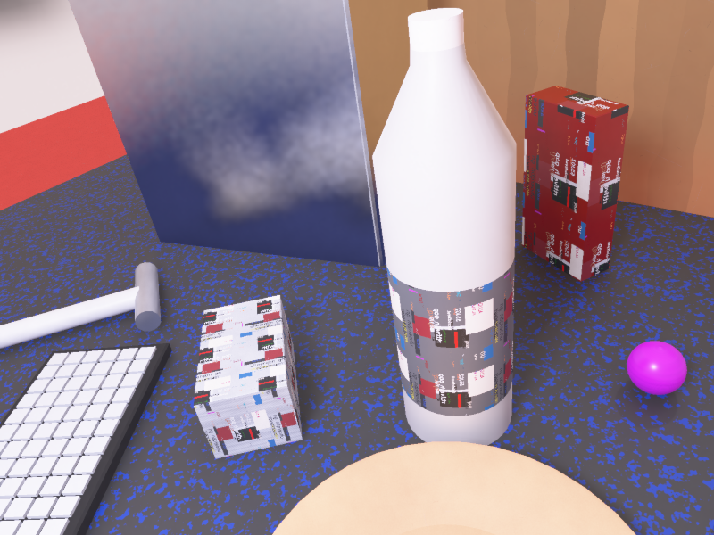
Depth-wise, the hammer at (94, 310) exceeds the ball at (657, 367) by 205 mm.
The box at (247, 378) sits 453 mm from the camera.
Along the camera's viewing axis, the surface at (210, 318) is 527 mm out.
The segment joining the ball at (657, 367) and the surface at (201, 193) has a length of 540 mm.
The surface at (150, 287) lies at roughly 663 mm from the camera.
